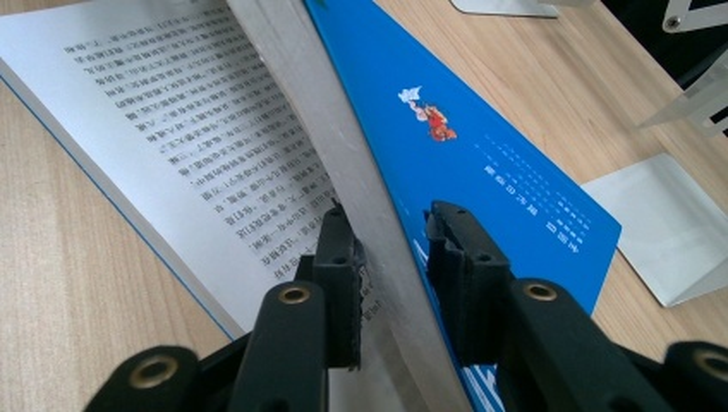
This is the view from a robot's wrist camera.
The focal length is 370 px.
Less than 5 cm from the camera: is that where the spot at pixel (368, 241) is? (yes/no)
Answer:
No.
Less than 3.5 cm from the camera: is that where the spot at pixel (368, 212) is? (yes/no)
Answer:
No.
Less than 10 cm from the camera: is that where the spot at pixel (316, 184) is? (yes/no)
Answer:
No.
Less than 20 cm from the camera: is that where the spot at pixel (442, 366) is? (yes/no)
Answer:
Yes.
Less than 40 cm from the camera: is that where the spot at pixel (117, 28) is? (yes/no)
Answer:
Yes.
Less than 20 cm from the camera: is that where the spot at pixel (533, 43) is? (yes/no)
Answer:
No.
